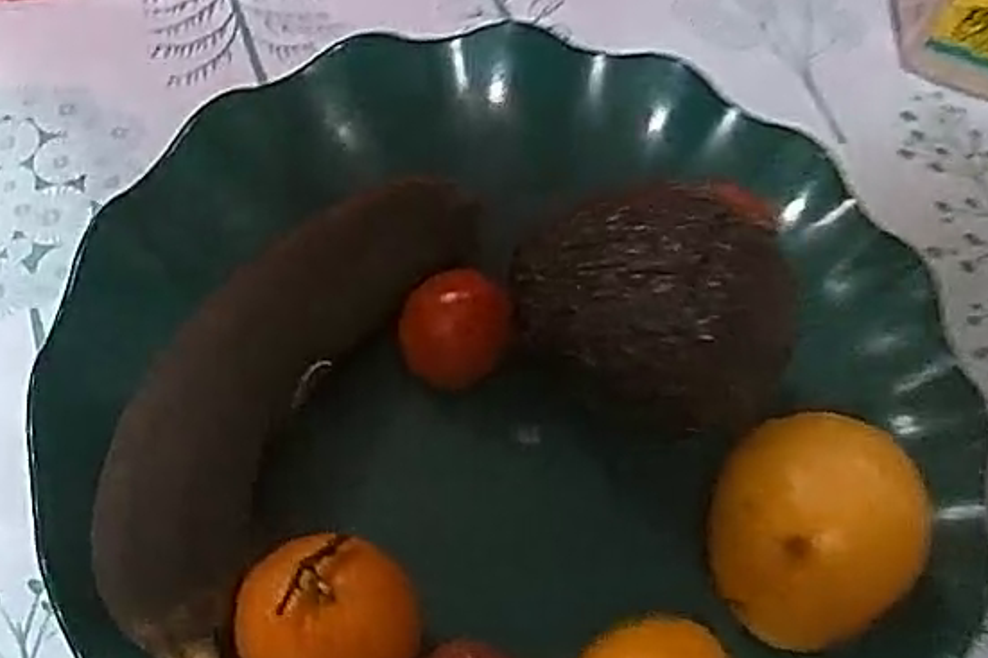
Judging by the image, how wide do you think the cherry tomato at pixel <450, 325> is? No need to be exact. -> 26 mm.
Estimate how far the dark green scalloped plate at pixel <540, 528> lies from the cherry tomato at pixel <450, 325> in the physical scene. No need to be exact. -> 53 mm.
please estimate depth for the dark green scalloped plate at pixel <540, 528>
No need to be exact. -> 263 mm.
